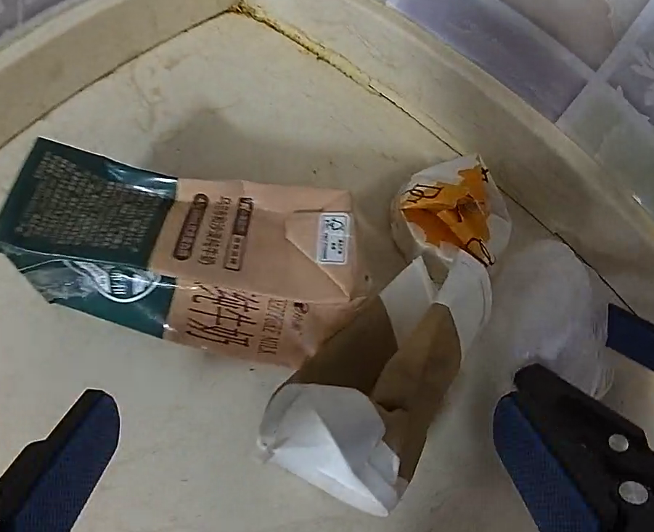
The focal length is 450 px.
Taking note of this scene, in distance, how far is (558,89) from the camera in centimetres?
16.7

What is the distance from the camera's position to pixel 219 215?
0.12 meters

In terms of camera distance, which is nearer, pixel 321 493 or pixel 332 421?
pixel 332 421

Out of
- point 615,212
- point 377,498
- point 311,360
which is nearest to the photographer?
point 377,498

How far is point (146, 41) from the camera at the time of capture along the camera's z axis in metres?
0.20

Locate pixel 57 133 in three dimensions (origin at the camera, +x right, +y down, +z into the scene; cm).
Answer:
(-12.5, -6.3, 17.6)

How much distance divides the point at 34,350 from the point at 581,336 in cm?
20.0

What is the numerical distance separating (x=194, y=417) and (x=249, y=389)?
0.070 ft

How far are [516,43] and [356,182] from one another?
0.10 metres

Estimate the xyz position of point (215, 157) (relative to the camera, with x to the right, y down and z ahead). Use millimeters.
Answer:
(-48, -47, 186)

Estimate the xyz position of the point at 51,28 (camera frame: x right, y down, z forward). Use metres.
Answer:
(-0.120, -0.106, 0.150)

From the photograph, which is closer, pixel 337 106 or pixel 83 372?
pixel 83 372

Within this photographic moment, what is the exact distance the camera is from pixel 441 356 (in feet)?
0.40

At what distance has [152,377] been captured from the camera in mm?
144

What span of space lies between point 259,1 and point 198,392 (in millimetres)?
212

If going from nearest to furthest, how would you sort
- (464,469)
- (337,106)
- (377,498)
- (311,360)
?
(377,498)
(311,360)
(464,469)
(337,106)

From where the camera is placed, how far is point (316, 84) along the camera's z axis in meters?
0.22

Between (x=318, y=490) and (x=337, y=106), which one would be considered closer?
(x=318, y=490)

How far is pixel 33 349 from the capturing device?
137 mm

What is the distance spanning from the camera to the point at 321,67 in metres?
0.22

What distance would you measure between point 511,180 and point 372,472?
0.16m

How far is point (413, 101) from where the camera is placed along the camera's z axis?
0.704 ft

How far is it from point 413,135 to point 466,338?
120 millimetres
